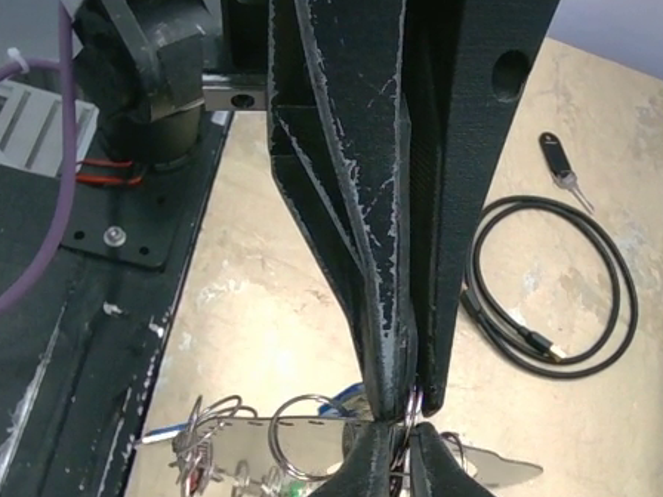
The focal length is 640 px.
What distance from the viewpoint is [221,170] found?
0.49m

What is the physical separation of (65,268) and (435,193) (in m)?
0.35

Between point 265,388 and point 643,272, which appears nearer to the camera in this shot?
point 265,388

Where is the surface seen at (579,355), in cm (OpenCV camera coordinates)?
(19.6, 8.5, 48.5)

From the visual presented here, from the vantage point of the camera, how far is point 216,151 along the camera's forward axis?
496 mm

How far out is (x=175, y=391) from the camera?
41.3cm

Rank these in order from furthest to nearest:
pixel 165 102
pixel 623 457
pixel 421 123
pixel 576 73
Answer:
pixel 576 73, pixel 623 457, pixel 165 102, pixel 421 123

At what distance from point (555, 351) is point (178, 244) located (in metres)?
0.29

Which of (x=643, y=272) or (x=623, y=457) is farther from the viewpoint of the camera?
(x=643, y=272)

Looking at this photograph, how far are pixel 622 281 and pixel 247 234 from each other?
1.041 feet

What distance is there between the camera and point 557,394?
468mm

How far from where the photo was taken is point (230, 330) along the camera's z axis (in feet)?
1.44

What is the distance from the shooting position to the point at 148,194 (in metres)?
0.46

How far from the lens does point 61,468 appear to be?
377mm

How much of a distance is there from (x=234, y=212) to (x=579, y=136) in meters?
0.34

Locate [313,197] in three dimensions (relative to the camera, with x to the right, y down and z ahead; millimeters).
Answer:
(-4, -13, 171)

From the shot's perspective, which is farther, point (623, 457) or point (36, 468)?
point (623, 457)

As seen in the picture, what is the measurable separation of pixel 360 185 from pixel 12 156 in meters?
0.39

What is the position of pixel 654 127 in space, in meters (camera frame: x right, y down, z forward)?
(0.330, -0.124, 0.630)

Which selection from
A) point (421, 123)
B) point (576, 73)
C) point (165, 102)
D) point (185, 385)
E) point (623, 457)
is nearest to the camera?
point (421, 123)

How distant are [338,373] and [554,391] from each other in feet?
0.56

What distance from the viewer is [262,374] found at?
430 mm

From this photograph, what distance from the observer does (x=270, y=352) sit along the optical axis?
1.435ft
